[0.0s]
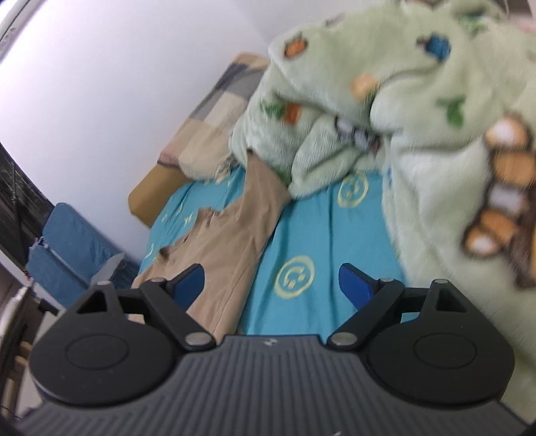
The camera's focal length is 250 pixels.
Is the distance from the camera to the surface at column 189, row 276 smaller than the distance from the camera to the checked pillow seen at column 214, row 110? yes
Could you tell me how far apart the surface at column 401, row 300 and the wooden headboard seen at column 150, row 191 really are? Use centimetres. Around 125.1cm, point to point.
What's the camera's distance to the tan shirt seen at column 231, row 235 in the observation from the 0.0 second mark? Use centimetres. Somewhere near 54.1cm.
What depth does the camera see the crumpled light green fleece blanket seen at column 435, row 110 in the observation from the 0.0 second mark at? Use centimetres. Approximately 19.6cm.
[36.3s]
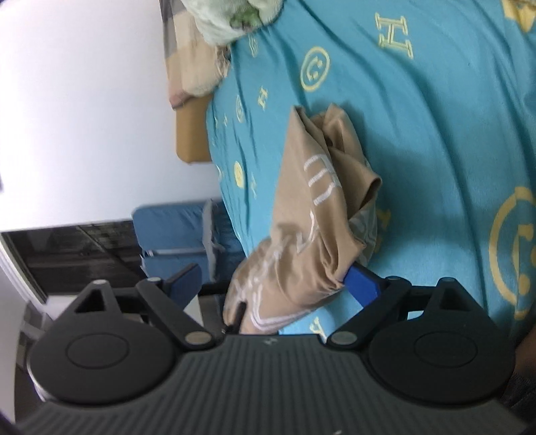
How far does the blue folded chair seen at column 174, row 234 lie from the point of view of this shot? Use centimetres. It's about 159.9cm away.
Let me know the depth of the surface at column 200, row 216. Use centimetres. The surface at column 200, row 216 sits about 158.1cm away.
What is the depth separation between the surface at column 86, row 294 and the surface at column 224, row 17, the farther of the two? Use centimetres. Looks like 32.7cm.
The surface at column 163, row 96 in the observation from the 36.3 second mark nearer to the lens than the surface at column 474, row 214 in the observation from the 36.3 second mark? no
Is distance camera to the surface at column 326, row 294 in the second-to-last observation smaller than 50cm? yes
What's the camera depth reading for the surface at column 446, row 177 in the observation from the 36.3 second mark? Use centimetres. Roughly 14.7cm from the viewpoint.
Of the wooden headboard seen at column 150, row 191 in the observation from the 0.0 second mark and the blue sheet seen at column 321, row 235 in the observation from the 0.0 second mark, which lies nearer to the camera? That would be the blue sheet.
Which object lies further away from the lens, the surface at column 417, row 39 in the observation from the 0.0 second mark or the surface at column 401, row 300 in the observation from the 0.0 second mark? That's the surface at column 417, row 39 in the observation from the 0.0 second mark.
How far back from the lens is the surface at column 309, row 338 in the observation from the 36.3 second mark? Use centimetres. Close to 5.6cm.
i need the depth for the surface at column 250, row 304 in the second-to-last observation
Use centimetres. It's roughly 39.6cm from the lens.
